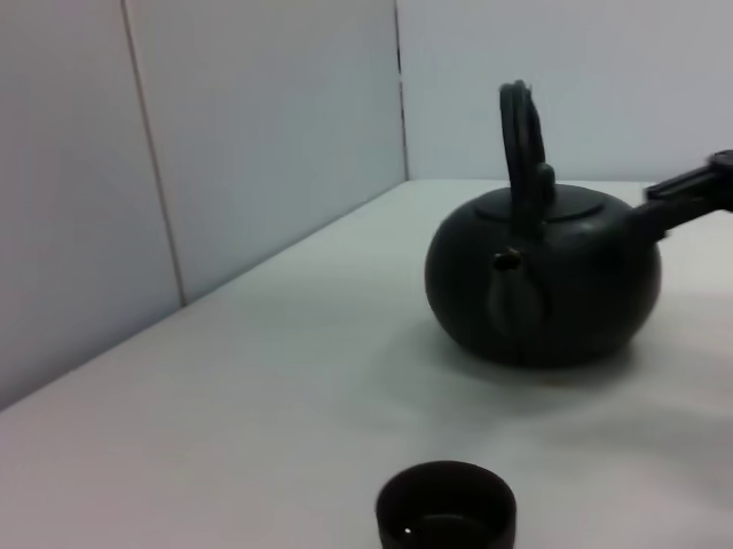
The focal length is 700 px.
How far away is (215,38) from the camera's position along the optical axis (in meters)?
0.54

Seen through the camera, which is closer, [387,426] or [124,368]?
[387,426]

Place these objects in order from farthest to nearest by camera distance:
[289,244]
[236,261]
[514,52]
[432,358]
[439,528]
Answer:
[514,52] → [289,244] → [236,261] → [432,358] → [439,528]

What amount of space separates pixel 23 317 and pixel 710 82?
0.64m

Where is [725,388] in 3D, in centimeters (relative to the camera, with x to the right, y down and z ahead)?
(18.8, 5.7, 36.1)

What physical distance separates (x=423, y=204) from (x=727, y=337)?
1.283 ft

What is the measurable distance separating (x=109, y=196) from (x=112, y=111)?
5.6 cm

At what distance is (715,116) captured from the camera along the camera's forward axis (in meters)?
0.69

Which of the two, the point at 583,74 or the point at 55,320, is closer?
the point at 55,320

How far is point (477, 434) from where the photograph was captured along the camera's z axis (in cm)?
34.6

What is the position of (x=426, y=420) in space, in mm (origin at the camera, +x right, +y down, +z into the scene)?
(35, 74, 362)

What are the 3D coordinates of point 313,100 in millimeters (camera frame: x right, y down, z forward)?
(-43, -169, 665)

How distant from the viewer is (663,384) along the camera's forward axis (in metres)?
0.37

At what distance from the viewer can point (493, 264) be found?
0.36m

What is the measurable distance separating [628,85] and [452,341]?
417 millimetres

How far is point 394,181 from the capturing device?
830 mm

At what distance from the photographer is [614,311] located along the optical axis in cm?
37.0

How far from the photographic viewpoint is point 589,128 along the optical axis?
746mm

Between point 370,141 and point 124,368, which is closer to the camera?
point 124,368

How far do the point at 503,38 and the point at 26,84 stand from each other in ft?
1.65

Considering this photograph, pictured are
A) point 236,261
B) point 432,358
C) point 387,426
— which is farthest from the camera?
point 236,261

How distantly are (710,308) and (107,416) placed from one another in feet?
1.23

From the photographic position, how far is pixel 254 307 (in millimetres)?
533
